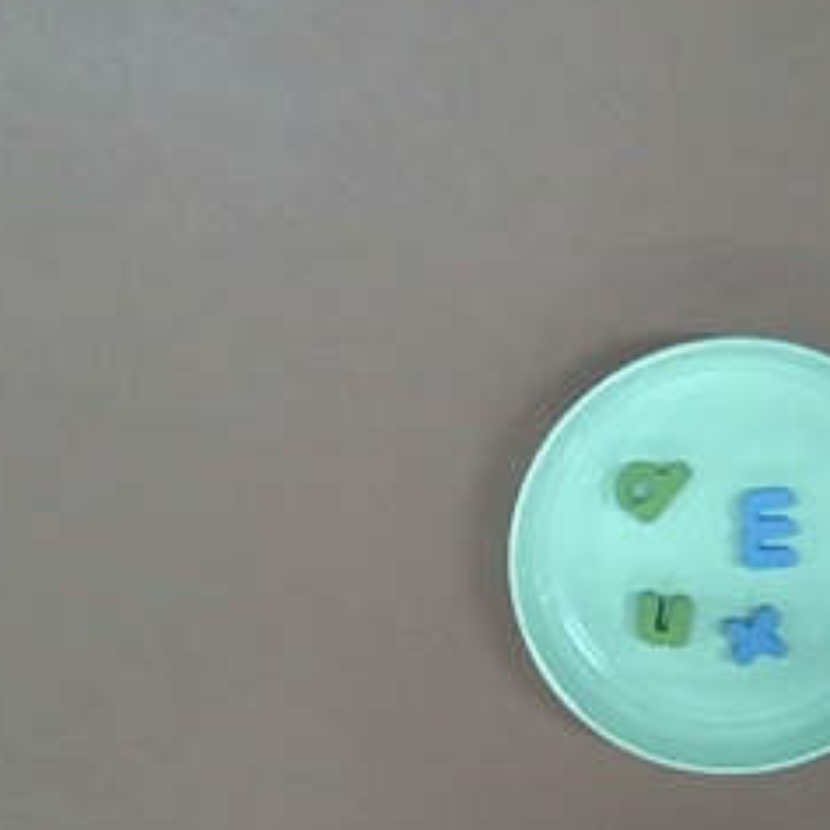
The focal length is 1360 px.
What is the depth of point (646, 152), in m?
0.598
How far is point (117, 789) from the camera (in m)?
0.656
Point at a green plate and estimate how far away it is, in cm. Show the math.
Location: (740, 523)
Edge pixels: (733, 337), (733, 772)
Size in the image = 772 - 337 = 435 px
Physical size ~ 20.0 cm
Depth = focal length * physical size / size in the image = 1360 * 20.0 / 435 = 62.5 cm
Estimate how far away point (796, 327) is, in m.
0.613
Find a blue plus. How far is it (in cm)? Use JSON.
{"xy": [754, 639], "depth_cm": 62.8}
